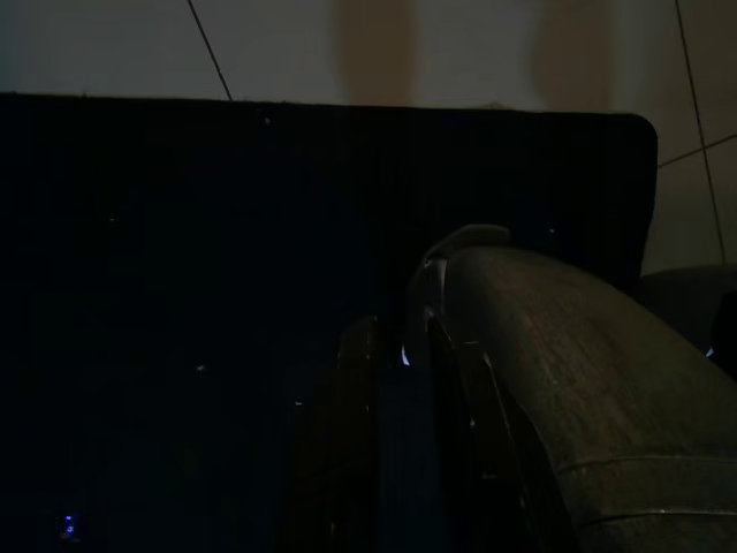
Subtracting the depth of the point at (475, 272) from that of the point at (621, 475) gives -4.1 inches.
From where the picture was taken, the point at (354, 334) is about 3.9 inches away.
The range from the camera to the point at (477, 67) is 20.6 inches.
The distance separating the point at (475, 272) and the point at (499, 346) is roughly 2.4 inches.
